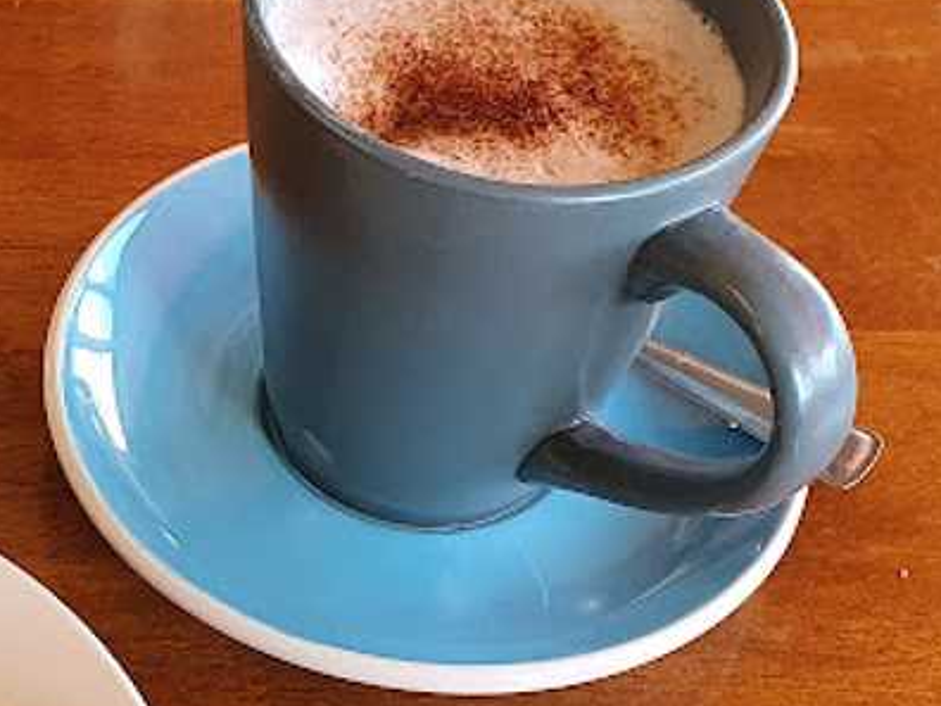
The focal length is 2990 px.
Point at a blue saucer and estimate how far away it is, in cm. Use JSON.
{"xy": [338, 559], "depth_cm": 56.1}
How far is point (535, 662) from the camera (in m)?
0.538
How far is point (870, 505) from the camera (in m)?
0.584
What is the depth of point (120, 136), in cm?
64.7
